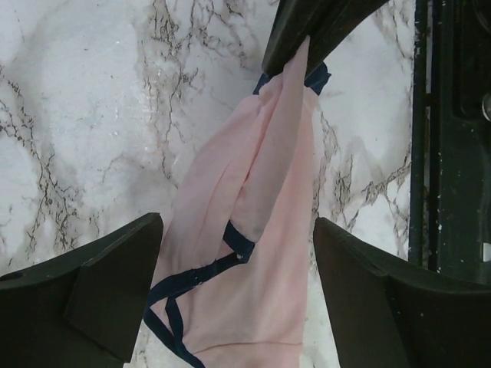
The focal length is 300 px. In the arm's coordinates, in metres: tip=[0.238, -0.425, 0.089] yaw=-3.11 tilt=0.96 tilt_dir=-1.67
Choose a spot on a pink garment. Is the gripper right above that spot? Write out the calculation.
Pink garment: pixel (249, 178)
Going straight down, the gripper lands at: (234, 225)
Offset right in the picture ≈ 0.001 m
Offset up in the picture ≈ 0.019 m
Picture right, in the arm's axes = (cos(yaw), sin(yaw)) = (cos(-3.11), sin(-3.11)) = (-1.000, -0.032)
Picture up, in the arm's axes = (-sin(yaw), cos(yaw)) = (0.032, -1.000)
Move = offset right × picture right + offset up × picture up = 0.001 × (-1.000, -0.032) + 0.019 × (0.032, -1.000) = (0.000, -0.019) m
Goal = tip + move = (0.238, -0.425) + (0.000, -0.019) = (0.238, -0.444) m
Distance to move = √(0.000² + (-0.019)²) = 0.019 m
Lined up (within 0.02 m)? 0.019 < 0.02, so yes
